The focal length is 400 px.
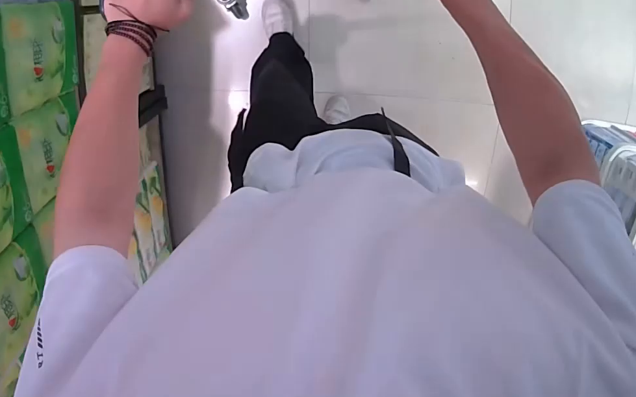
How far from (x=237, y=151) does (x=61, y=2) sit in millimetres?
505

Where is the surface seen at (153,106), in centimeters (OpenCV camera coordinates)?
(-59.5, -33.9, 134.5)

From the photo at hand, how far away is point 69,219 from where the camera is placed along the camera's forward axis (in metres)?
0.314

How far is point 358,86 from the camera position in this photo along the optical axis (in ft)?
4.629

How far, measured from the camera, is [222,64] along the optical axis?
137.8cm

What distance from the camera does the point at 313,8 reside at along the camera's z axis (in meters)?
1.288

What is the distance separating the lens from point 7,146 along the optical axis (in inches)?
21.10

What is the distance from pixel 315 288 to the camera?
0.274 m

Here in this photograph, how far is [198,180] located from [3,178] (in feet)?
3.677

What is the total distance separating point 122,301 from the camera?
10.84 inches

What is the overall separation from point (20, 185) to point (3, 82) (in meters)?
0.199

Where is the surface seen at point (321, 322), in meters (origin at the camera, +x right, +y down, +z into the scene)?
(0.004, 0.078, 0.244)

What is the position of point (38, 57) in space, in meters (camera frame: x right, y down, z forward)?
(-0.522, -0.270, 0.589)

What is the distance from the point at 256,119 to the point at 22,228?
50.8 cm

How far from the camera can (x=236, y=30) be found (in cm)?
131.8

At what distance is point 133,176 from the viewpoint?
14.76 inches
